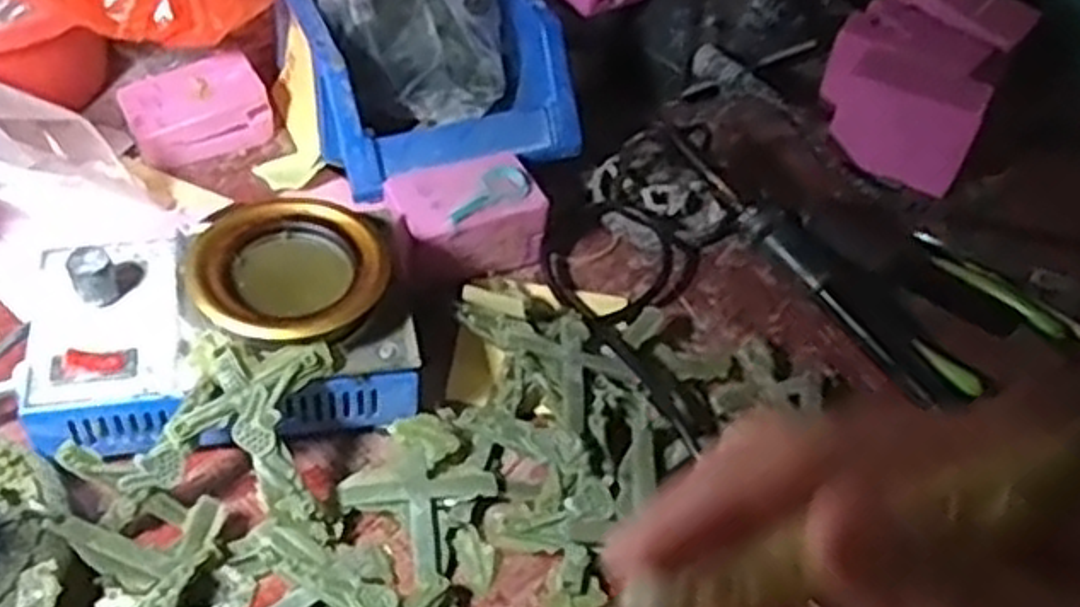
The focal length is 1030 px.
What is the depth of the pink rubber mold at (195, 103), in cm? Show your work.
Edge pixels: (131, 135), (267, 90)
True span: about 7.7 cm
Span in the image = sqrt((267 - 131)^2 + (135 - 90)^2) = 143 px
Depth = focal length * true span / span in the image = 1030 * 7.7 / 143 = 55.5 cm
